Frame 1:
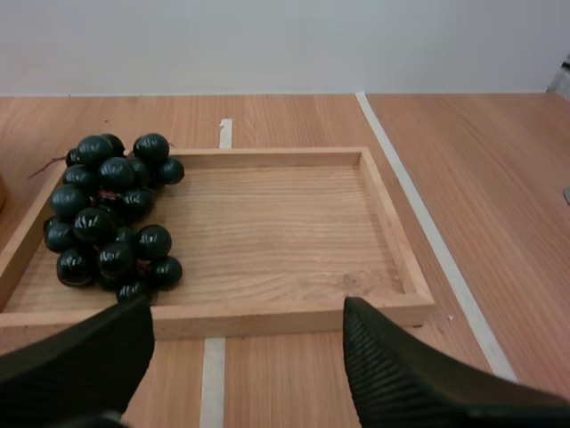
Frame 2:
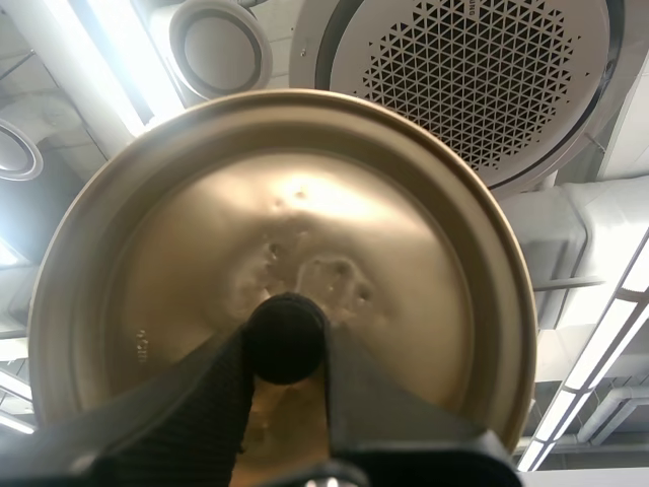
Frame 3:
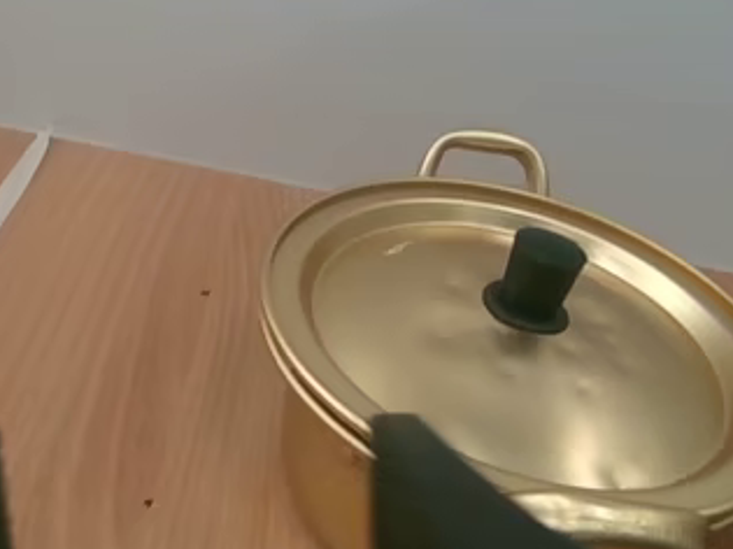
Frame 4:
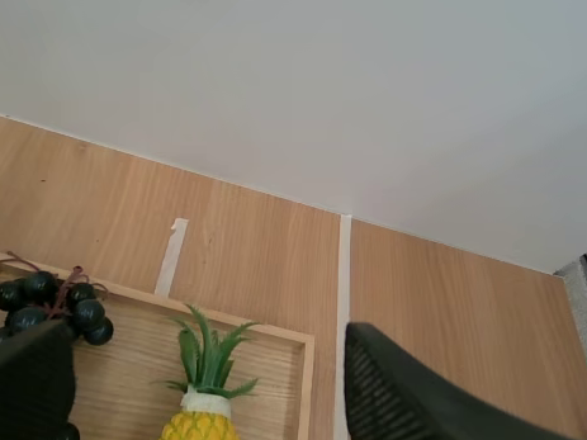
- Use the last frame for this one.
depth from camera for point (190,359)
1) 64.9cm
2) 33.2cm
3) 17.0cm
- 2
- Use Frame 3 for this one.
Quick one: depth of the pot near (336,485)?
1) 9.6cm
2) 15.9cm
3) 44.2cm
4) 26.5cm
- 4
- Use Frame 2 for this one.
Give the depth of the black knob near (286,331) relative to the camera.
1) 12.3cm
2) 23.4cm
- 1
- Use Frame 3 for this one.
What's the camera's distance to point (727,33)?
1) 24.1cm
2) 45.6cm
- 2
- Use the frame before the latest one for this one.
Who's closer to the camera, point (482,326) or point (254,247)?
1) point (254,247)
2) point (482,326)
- 2
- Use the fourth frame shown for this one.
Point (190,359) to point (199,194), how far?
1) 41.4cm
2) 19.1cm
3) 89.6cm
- 2
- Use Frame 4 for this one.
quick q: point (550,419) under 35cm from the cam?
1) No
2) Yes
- 1
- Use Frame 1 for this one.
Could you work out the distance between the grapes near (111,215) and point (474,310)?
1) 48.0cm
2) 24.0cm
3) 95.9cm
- 2
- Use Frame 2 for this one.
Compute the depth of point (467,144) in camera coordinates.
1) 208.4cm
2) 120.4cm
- 2
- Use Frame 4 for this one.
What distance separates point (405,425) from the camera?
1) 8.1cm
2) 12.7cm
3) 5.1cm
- 1
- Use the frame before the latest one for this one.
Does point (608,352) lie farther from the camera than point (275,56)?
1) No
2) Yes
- 1
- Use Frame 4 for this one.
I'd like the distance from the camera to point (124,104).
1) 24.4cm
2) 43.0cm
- 2
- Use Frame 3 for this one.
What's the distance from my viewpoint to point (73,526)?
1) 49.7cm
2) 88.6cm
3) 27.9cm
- 3
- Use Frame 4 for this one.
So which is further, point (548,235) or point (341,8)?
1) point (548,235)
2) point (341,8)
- 1
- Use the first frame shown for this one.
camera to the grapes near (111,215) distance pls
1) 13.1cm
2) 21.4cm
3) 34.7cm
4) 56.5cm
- 2
